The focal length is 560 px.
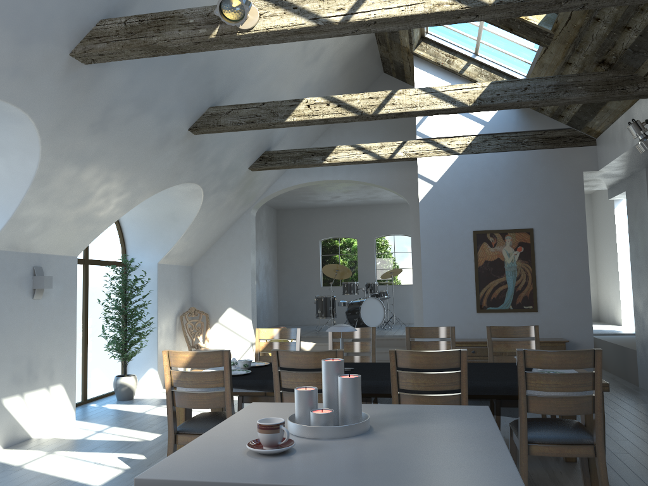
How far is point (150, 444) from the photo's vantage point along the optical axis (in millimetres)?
5147

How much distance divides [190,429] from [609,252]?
1068cm

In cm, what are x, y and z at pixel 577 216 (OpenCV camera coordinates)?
(316, -33, 699)

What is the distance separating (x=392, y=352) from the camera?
3411 mm

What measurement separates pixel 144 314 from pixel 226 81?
390cm

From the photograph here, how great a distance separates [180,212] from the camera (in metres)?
7.82

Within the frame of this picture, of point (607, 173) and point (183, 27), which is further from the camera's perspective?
point (607, 173)

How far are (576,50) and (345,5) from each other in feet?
9.15

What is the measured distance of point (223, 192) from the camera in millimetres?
7890

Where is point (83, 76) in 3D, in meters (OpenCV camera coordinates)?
(-1.84, -1.27, 4.28)

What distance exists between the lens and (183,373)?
3.66 metres

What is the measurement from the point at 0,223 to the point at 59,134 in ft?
3.50

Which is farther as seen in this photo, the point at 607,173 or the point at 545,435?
the point at 607,173

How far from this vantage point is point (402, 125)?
28.8 feet

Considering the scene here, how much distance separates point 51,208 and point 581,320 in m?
6.08

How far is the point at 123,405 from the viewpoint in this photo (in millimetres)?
6955

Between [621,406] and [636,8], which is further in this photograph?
[621,406]

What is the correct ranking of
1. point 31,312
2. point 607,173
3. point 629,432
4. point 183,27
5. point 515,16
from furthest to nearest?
point 607,173, point 31,312, point 629,432, point 183,27, point 515,16

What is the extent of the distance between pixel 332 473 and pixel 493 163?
632 centimetres

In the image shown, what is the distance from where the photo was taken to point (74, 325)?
6.19 m

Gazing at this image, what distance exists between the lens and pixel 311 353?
11.4ft

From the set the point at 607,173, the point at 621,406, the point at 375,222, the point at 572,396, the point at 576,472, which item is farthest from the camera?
the point at 375,222

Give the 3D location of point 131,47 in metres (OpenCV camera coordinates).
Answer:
(-1.35, -1.37, 3.93)
